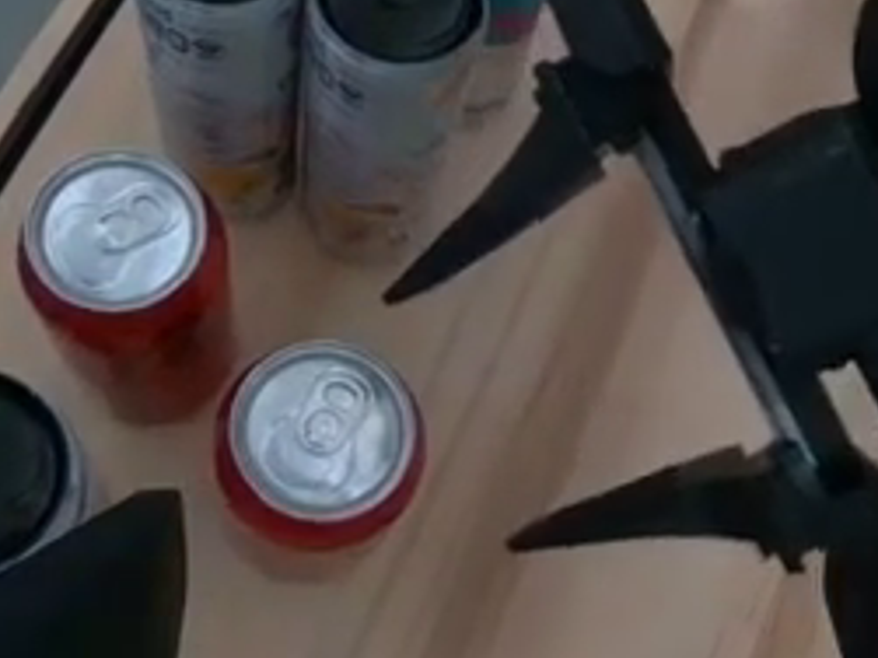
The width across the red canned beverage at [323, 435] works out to 0.063 m.
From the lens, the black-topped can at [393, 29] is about 0.348 m away.
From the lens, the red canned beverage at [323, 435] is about 0.335 m away.
